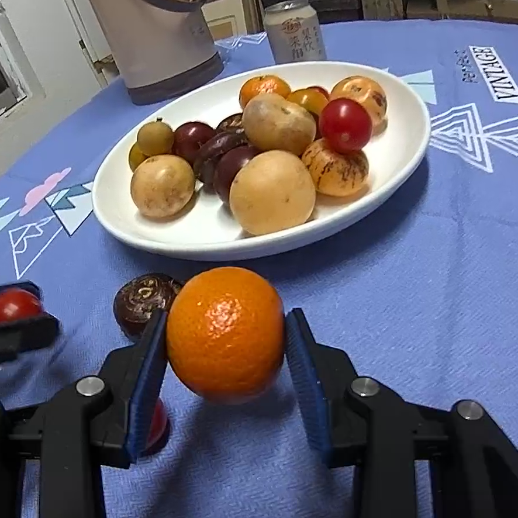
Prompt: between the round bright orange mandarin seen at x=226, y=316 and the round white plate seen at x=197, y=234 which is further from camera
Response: Farther: the round white plate

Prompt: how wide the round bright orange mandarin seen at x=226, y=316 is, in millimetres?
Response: Approximately 36 millimetres.

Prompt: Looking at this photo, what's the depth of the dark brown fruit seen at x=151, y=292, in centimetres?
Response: The depth is 18.3 centimetres.

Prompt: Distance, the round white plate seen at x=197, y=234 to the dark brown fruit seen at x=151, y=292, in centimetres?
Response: 5.8 centimetres

